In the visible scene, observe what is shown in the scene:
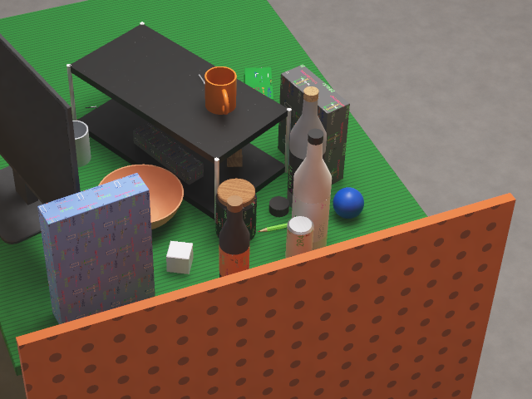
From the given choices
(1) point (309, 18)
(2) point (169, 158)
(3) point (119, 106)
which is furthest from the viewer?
(1) point (309, 18)

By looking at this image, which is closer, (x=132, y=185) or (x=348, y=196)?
(x=132, y=185)

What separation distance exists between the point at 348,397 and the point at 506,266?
111.6cm

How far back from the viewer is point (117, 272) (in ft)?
7.708

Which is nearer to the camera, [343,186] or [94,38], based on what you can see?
[343,186]

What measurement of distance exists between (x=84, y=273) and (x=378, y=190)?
72.3 cm

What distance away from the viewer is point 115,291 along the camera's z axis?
7.815 feet

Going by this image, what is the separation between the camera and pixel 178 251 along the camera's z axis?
2478 millimetres

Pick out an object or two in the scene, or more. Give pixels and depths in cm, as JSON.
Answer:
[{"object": "cap", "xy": [278, 206], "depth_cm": 261.7}, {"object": "monitor", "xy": [32, 146], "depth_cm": 240.3}]

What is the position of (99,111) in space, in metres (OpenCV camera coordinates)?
(-0.387, -0.203, 2.840)

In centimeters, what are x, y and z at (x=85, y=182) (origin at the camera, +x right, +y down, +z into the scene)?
(-39.7, -3.7, 268.9)

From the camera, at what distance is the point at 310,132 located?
2364 mm

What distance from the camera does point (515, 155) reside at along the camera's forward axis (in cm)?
381.3

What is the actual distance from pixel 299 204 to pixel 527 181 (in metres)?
1.469

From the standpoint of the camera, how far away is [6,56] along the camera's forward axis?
2313 mm

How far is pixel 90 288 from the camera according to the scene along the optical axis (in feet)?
7.674

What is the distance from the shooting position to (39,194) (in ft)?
8.163

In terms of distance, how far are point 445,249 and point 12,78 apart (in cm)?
88.1
